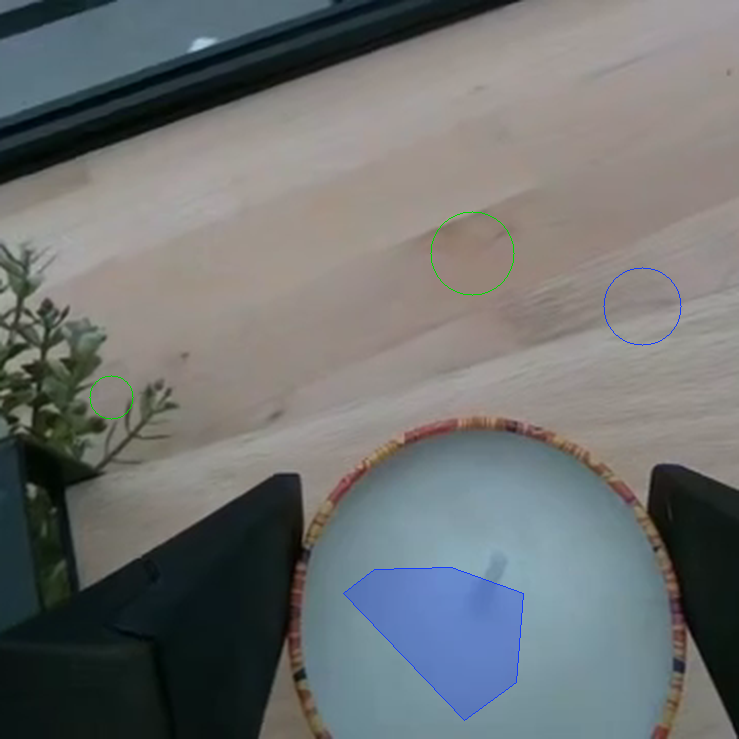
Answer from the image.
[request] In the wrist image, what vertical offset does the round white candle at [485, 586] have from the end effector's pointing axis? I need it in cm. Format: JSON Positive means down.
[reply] {"down_cm": 0.9}
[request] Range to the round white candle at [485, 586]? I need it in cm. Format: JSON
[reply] {"estimate_cm": 10.0}
